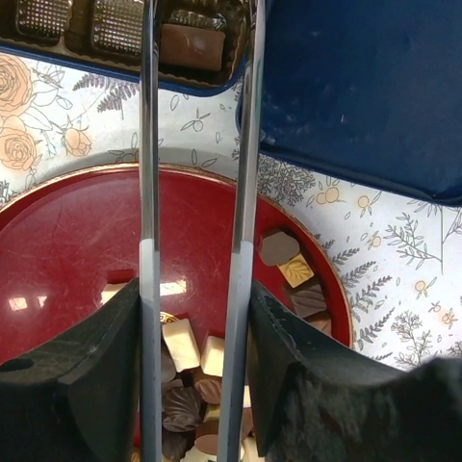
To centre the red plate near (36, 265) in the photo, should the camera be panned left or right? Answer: left
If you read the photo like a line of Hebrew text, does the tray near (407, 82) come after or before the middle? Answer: before
